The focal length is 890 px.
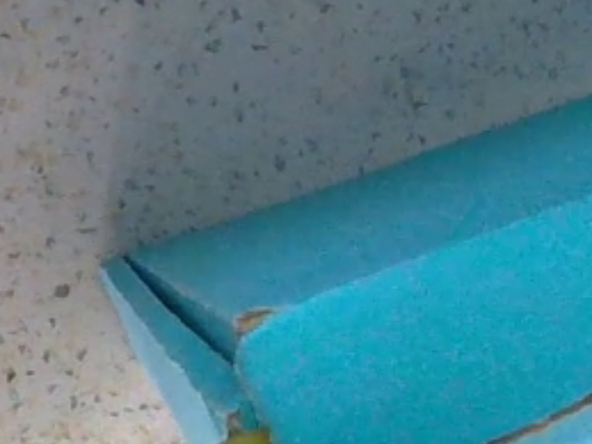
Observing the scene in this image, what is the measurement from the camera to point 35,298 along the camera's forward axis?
0.214m

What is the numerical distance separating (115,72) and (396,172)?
0.242 feet

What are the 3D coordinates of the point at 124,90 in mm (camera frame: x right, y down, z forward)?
(-42, -33, 218)

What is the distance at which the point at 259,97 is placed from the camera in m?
0.228

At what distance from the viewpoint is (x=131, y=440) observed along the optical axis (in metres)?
0.222

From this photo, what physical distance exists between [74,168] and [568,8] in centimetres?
14.5

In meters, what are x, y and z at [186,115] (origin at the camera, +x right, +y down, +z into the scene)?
(-0.028, -0.027, 0.222)

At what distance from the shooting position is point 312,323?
0.091 meters

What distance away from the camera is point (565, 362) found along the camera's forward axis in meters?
0.094

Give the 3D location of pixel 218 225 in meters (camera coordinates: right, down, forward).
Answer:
(-0.019, 0.001, 0.222)

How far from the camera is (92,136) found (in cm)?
21.6

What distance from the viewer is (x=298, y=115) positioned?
231 millimetres

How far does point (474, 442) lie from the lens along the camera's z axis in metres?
0.089

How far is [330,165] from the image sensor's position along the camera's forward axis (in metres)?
0.234
